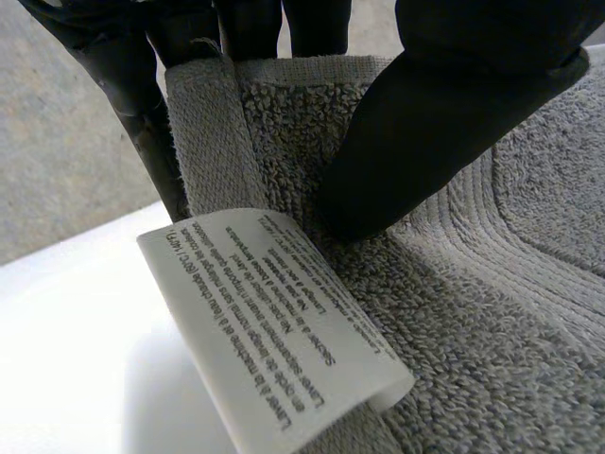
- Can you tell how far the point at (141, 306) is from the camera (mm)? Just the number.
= 332
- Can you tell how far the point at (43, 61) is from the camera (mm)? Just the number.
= 445
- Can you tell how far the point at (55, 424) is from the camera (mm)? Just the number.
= 242
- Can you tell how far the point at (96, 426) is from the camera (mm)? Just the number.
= 233
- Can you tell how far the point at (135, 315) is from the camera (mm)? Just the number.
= 323
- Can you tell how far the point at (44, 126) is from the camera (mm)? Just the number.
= 461
